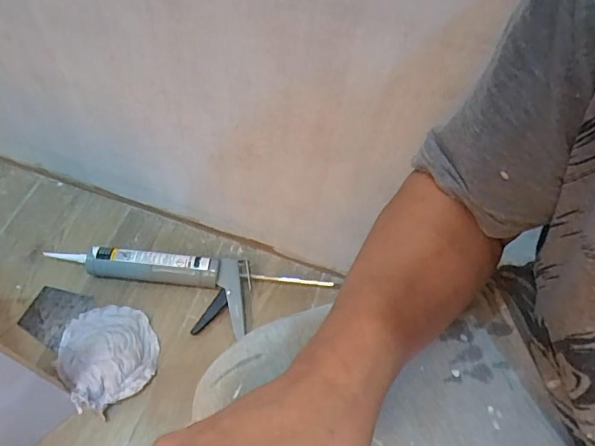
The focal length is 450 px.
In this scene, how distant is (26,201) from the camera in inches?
34.04

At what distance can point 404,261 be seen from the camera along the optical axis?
29.8 centimetres

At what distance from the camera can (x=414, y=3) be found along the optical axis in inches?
15.10

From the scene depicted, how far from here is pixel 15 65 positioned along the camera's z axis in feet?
2.04

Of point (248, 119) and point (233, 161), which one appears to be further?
point (233, 161)

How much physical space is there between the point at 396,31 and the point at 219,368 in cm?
32.6

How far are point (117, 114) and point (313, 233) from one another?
1.185 feet

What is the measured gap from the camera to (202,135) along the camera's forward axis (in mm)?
630

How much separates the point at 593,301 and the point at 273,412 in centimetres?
18.8

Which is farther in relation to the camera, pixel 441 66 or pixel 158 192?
pixel 158 192

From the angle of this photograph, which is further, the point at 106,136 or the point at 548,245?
the point at 106,136

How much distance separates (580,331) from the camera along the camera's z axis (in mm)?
276

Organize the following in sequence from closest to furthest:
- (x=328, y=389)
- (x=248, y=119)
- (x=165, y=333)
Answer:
1. (x=328, y=389)
2. (x=248, y=119)
3. (x=165, y=333)

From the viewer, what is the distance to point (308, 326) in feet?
1.08

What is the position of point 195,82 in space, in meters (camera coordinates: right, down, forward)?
(-0.127, -0.175, 0.542)

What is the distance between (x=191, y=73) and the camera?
1.753ft

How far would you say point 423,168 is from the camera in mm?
353

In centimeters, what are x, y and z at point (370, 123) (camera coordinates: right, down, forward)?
(8.2, -11.4, 51.9)

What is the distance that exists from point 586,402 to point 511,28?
230 mm

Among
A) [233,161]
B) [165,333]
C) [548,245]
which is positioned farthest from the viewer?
[165,333]

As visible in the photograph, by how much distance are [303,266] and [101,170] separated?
0.42 m

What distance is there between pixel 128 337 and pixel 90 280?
5.38 inches

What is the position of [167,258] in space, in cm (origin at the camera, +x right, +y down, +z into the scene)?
(-23.2, 6.3, 77.7)
